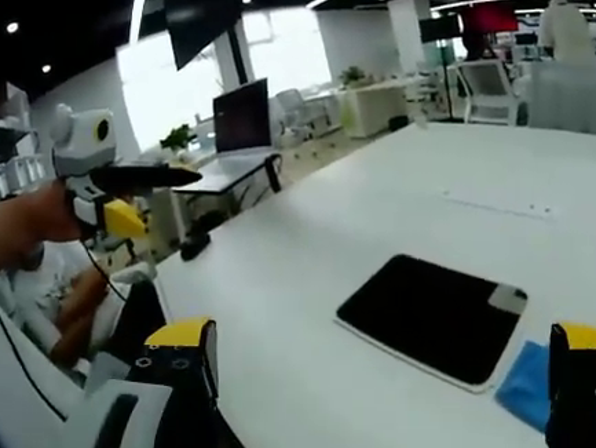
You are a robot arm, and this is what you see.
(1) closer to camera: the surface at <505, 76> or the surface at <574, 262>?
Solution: Looking at the surface at <505, 76> and the surface at <574, 262>, what sits nearer the lens is the surface at <574, 262>.
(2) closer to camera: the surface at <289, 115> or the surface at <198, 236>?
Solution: Looking at the surface at <289, 115> and the surface at <198, 236>, what sits nearer the lens is the surface at <198, 236>.
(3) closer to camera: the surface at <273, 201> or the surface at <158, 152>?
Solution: Looking at the surface at <273, 201> and the surface at <158, 152>, what sits nearer the lens is the surface at <273, 201>.
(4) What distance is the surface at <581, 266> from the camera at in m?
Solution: From the lens, the surface at <581, 266> is about 0.267 m away.
